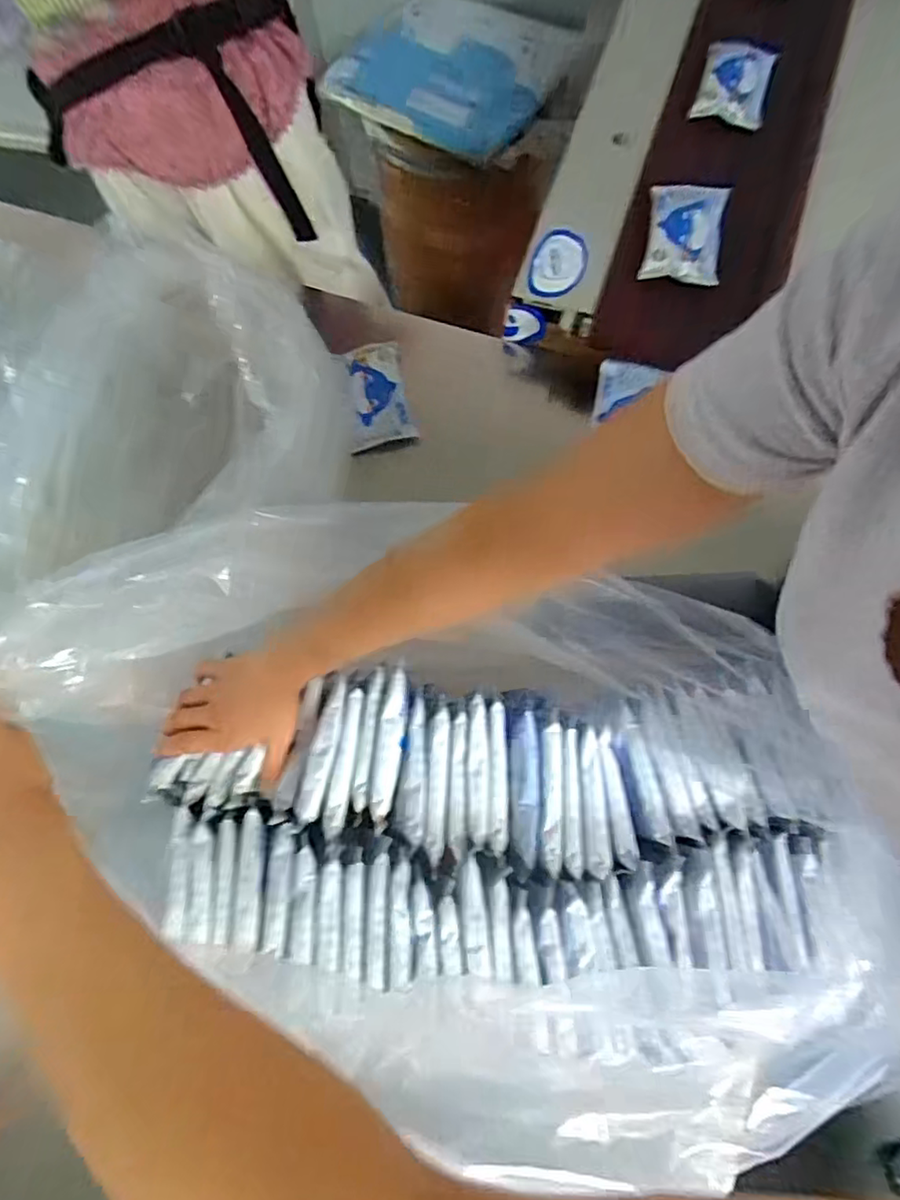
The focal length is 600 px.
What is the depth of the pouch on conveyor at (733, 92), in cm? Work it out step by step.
Edges: (747, 42), (726, 125)
Physical size: about 11.1 cm
Apparent size = sqrt((747 - 726)^2 + (125 - 42)^2) = 86 px
Distance from the camera = focal length * physical size / apparent size = 600 * 11.1 / 86 = 77.4 cm
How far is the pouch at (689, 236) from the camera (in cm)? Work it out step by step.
Edges: (693, 185), (679, 283)
Physical size: about 11.9 cm
Apparent size = sqrt((693 - 679)^2 + (283 - 185)^2) = 99 px
Distance from the camera = focal length * physical size / apparent size = 600 * 11.9 / 99 = 72.1 cm
